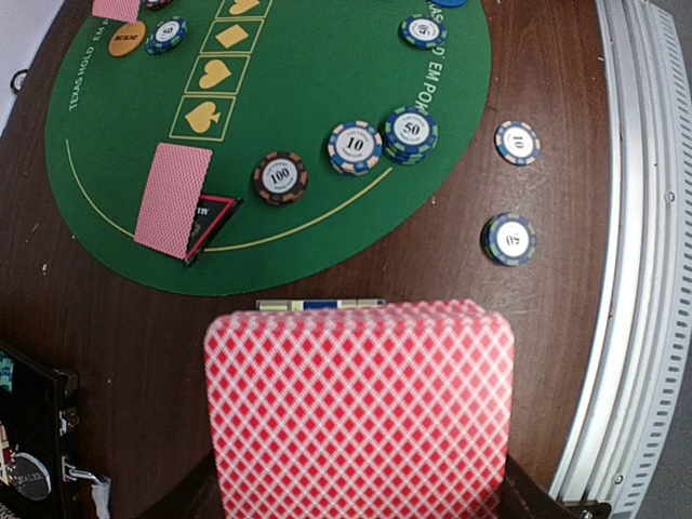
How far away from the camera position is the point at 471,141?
0.271 meters

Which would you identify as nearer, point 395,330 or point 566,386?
point 395,330

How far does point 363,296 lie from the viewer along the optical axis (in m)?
0.269

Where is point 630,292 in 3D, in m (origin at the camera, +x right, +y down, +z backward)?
(0.243, 0.019, -0.257)

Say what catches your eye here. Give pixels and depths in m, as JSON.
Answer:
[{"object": "green felt mat", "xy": [315, 65], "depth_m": 0.278}, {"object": "red-black triangular marker", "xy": [213, 220], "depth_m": 0.263}]

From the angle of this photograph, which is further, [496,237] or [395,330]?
[496,237]

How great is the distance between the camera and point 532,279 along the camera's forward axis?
264 millimetres

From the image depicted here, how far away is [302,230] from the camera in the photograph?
0.271 meters

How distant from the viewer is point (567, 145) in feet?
0.878

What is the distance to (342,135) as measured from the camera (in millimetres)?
259

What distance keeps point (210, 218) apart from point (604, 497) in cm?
43.5

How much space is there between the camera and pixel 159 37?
0.898 feet

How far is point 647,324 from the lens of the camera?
0.832 feet

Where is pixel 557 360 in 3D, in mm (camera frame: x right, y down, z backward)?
(165, 73, -260)

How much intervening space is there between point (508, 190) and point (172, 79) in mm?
319

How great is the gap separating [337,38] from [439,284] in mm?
231

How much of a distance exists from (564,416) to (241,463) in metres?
0.289

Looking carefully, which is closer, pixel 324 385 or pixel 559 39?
pixel 324 385
